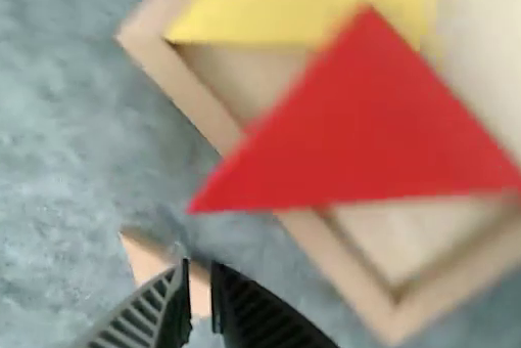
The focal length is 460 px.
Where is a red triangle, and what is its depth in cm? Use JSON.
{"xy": [370, 127], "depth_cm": 12.2}
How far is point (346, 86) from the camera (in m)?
0.120
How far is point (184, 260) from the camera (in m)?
0.125
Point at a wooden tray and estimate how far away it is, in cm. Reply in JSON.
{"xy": [405, 261], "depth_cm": 14.3}
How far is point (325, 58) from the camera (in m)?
0.119
